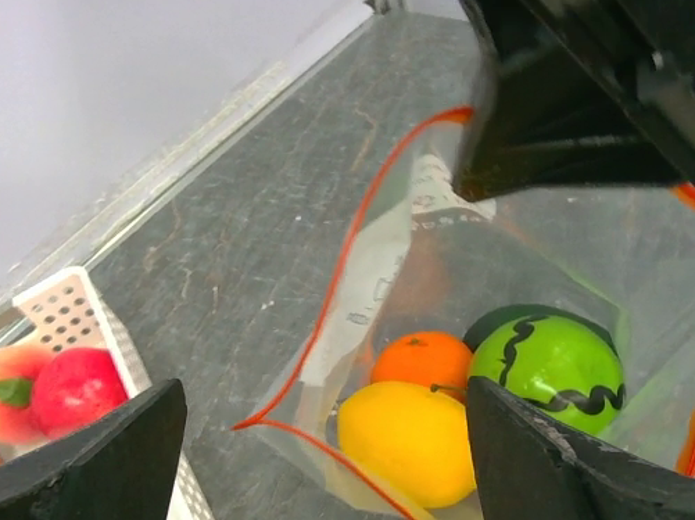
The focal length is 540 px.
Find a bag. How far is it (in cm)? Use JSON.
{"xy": [633, 261], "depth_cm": 43.0}
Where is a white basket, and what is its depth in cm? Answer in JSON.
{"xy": [65, 312], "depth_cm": 47.5}
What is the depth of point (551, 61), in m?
0.13
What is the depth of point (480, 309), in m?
0.44
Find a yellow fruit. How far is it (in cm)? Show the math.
Pixel: (401, 431)
Edges: (387, 479), (442, 394)
Size in the image = √((442 − 387)² + (479 − 394)²) = 101 px
True size ≈ 5.2 cm
Depth = focal length × true size / size in the image = 540 × 5.2 / 101 = 27.8 cm
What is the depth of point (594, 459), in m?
0.09
